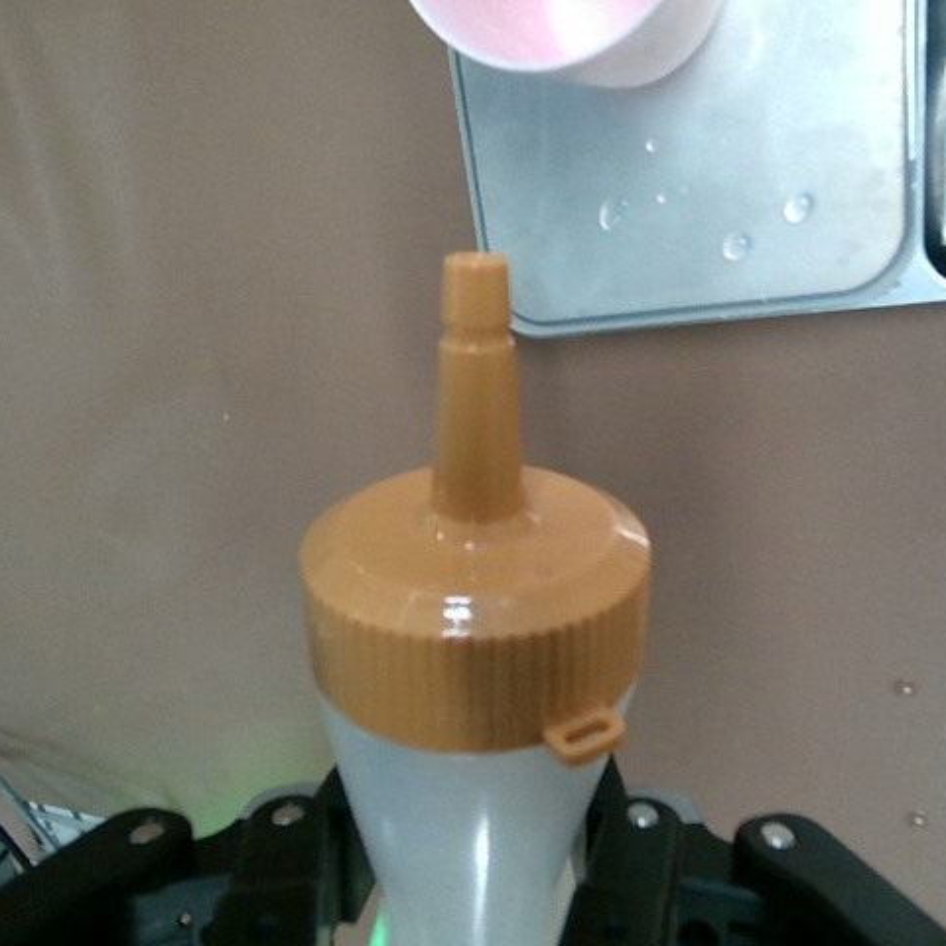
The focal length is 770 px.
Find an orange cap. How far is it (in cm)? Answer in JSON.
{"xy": [475, 582], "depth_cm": 9.2}
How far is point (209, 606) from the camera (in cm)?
44.0
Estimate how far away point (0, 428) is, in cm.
44.7
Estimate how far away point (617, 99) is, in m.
0.24
